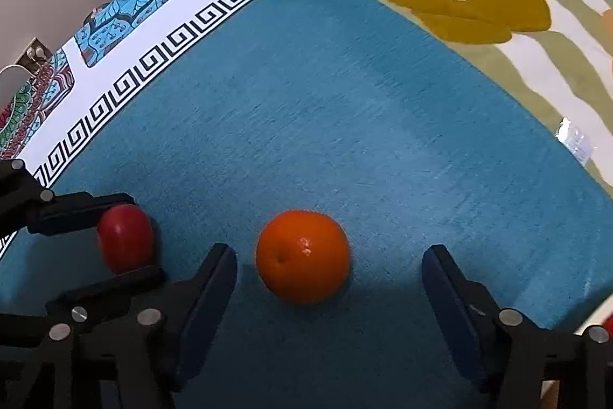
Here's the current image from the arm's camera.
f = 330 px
Quick one: is the small orange at (x=304, y=249) under 0.89 inches wide? Format: JSON
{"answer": false}
Given the teal cloth at (x=321, y=101) and the small orange at (x=304, y=249), return the one closer to the camera. Format: JSON
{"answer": "small orange"}
